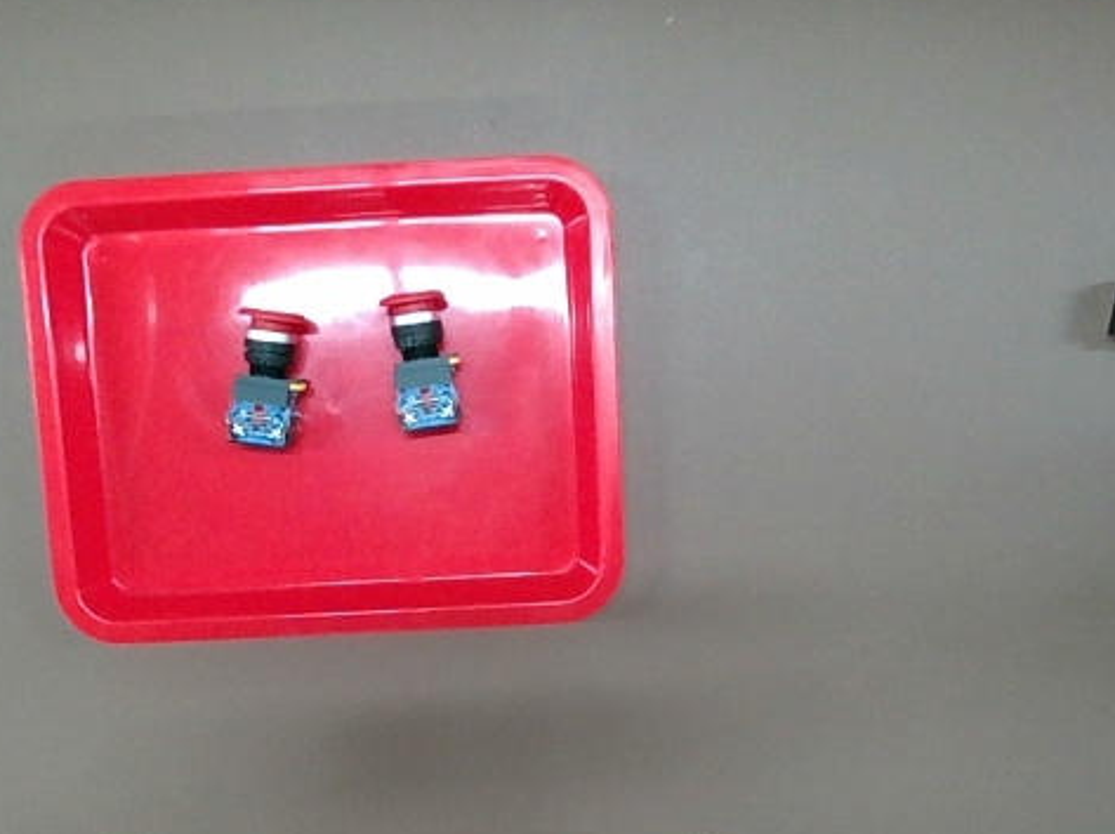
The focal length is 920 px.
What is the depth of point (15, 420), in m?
0.55
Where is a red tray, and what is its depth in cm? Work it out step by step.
Pixel: (187, 535)
Opposite edges: (39, 414), (616, 385)
Span in pixels = sqrt((616 - 39)^2 + (414 - 385)^2) = 578 px
Physical span ≈ 32.9 cm
Distance from the camera = focal length * physical span / span in pixels = 920 * 32.9 / 578 = 52.4 cm
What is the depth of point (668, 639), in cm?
56.5
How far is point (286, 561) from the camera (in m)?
0.56
